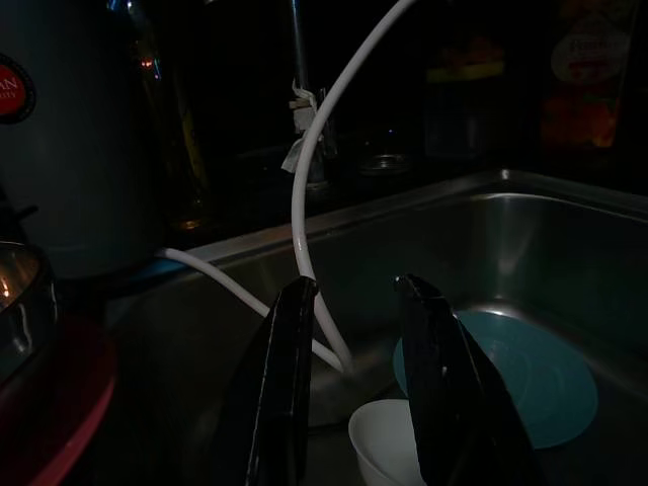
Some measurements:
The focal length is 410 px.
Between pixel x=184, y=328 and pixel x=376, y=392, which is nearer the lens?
pixel x=184, y=328
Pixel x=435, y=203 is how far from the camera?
49.5 centimetres
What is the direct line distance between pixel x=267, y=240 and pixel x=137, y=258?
12.7 centimetres
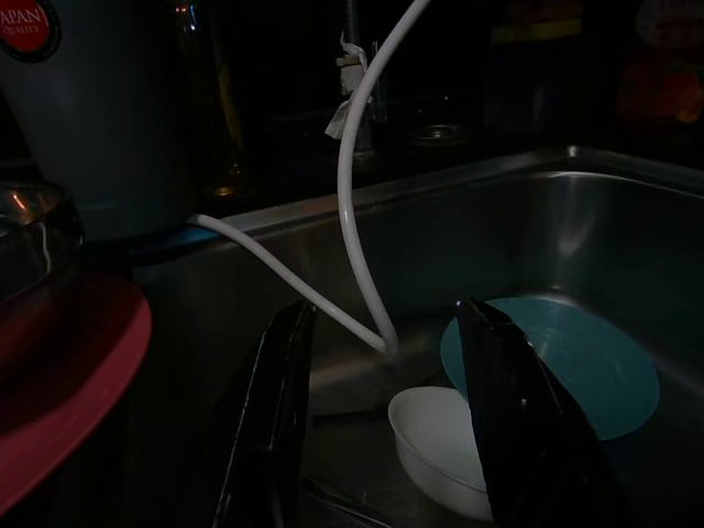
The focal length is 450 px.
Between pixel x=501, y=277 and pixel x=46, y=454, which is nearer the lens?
pixel x=46, y=454
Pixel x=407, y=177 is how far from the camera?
46.9 centimetres
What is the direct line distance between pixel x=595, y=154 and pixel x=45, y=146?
53.0 centimetres
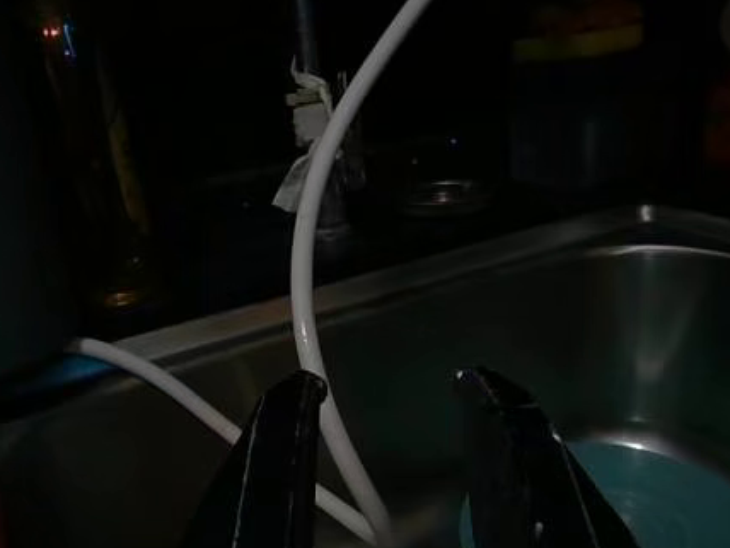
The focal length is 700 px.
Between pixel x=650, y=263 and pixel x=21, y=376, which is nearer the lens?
pixel x=21, y=376
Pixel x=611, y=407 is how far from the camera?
55.6 centimetres
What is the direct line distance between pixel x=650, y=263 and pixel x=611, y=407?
11.9 centimetres
